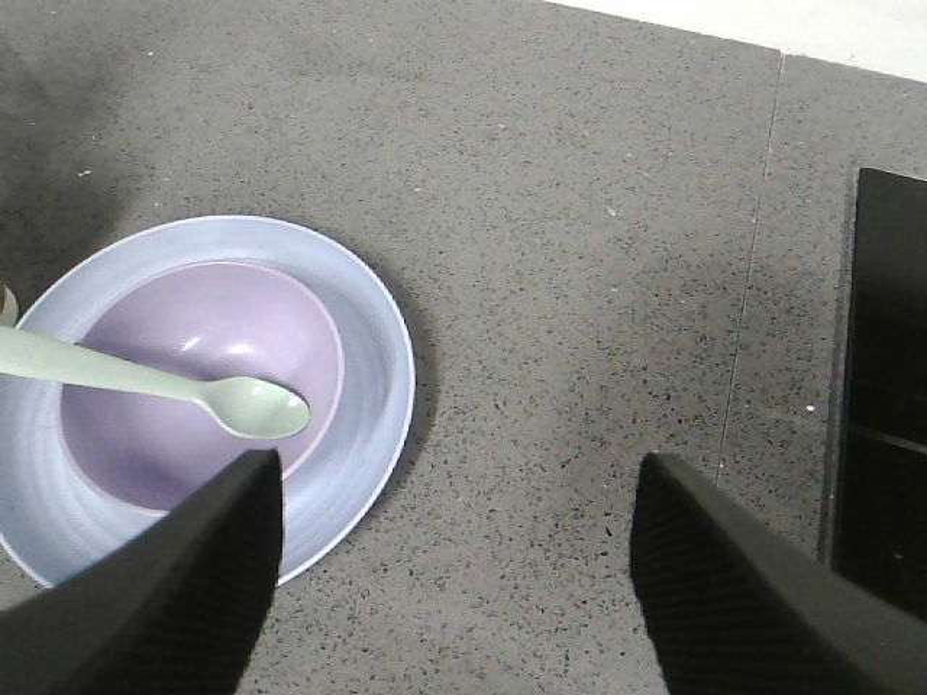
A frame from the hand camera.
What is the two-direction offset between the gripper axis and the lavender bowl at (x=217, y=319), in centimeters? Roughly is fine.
13 cm left; 7 cm down
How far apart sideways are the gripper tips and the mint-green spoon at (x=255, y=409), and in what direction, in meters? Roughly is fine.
0.11 m left
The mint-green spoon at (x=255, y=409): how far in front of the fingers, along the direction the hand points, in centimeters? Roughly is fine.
24 cm
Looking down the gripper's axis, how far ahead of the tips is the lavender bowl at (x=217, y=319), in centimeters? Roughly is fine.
28 cm
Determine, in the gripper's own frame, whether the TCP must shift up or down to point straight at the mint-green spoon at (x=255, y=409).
down
